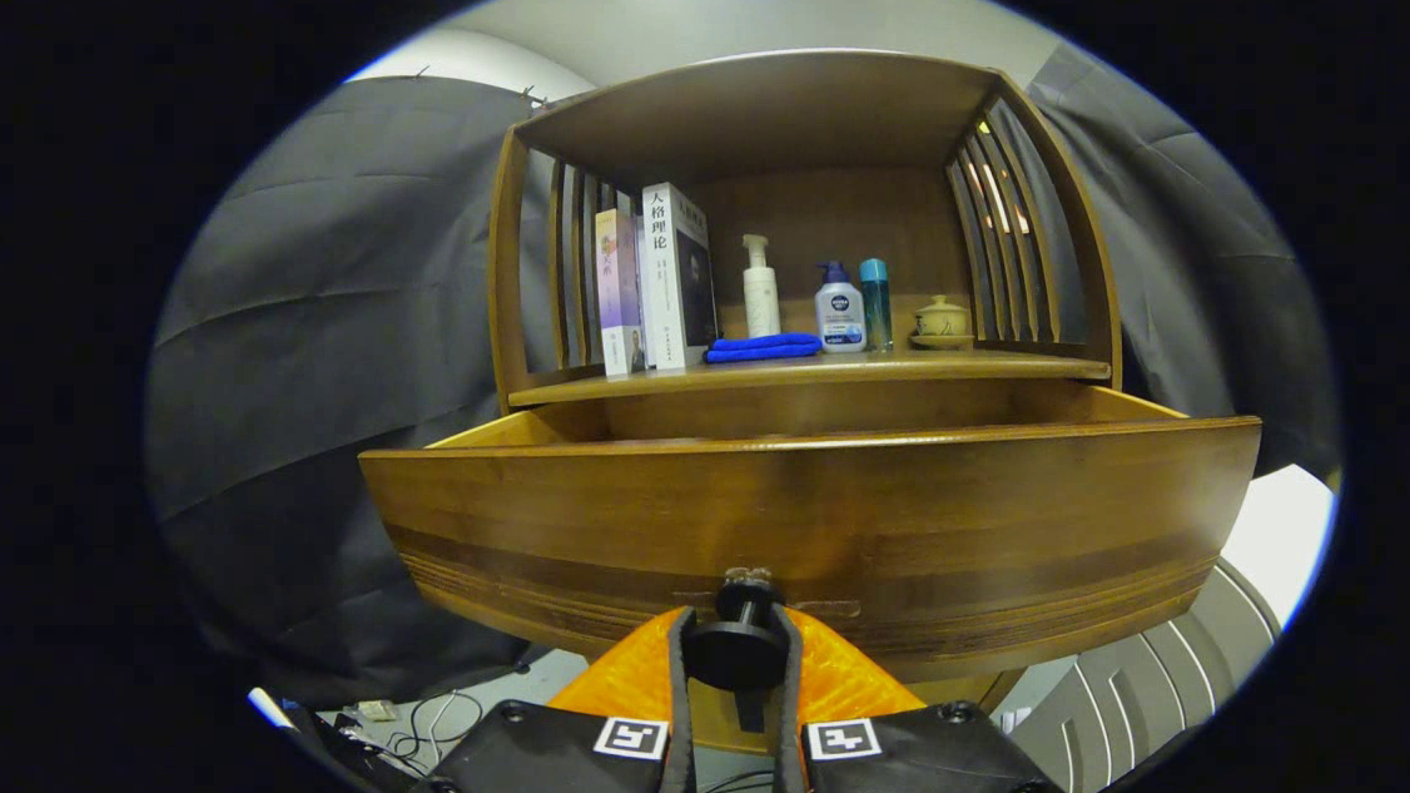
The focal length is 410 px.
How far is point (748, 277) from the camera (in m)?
0.50
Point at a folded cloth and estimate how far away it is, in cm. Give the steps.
Pixel: (763, 348)
Edge pixels: (706, 352), (822, 343)
Apparent size = sqrt((822 - 706)**2 + (352 - 343)**2) = 116 px
Physical size ~ 13.7 cm
Distance from the camera = focal length * physical size / apparent size = 410 * 13.7 / 116 = 48.4 cm
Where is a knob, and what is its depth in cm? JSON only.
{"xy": [736, 649], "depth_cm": 12.3}
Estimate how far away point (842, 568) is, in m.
0.16
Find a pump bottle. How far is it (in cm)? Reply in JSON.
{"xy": [760, 287], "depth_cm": 49.4}
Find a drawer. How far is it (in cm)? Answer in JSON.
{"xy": [810, 523], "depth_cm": 15.3}
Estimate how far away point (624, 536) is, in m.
0.17
